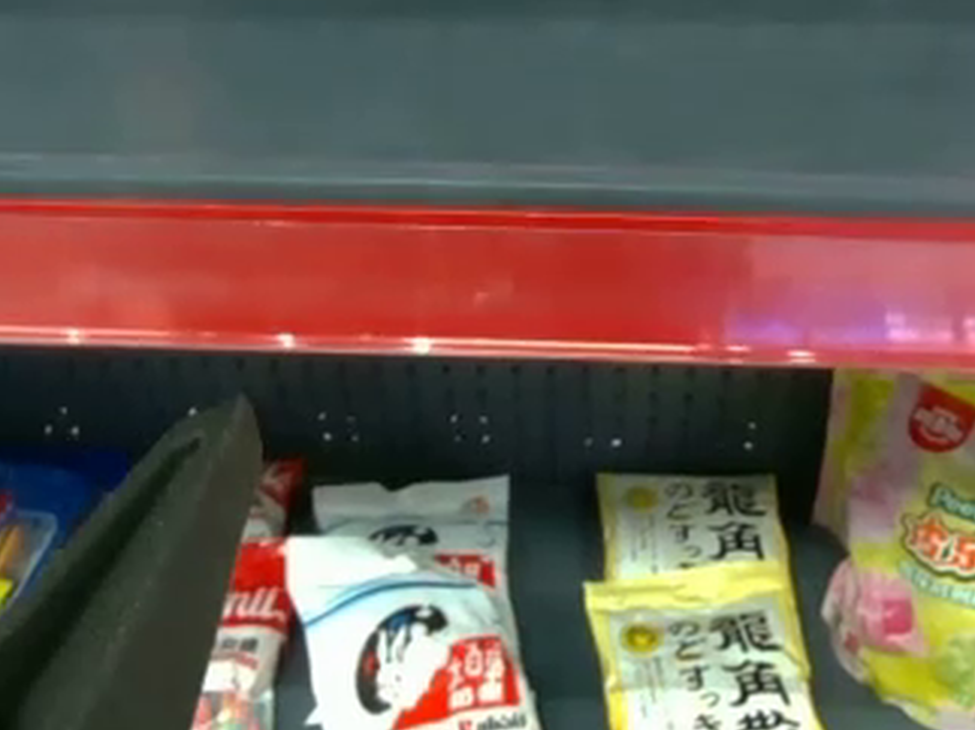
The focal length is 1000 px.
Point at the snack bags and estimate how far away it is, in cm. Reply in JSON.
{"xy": [427, 692], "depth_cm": 54.2}
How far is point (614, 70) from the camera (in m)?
0.30
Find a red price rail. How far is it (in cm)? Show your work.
Pixel: (514, 269)
Edges: (571, 357), (575, 212)
Apparent size = sqrt((575 - 571)**2 + (357 - 212)**2) = 145 px
Actual size ~ 3.7 cm
Depth = focal length * actual size / apparent size = 1000 * 3.7 / 145 = 25.5 cm
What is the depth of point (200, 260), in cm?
25.9
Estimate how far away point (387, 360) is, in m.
0.64
